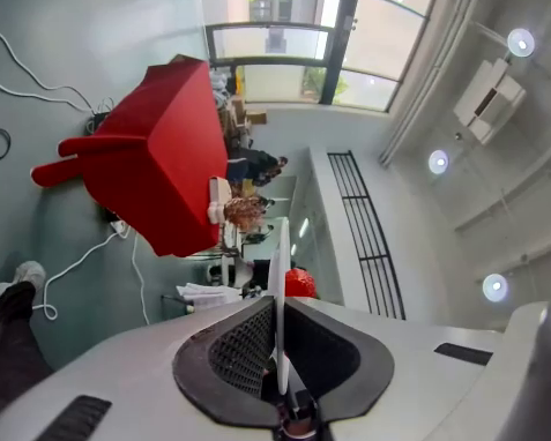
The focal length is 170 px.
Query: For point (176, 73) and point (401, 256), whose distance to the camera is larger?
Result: Point (401, 256)
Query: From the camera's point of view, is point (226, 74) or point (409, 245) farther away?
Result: Point (409, 245)
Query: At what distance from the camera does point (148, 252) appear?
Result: 4.4 feet
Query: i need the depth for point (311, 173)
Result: 18.8 feet
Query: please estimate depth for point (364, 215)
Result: 13.2 feet
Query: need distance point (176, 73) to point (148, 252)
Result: 4.6 feet
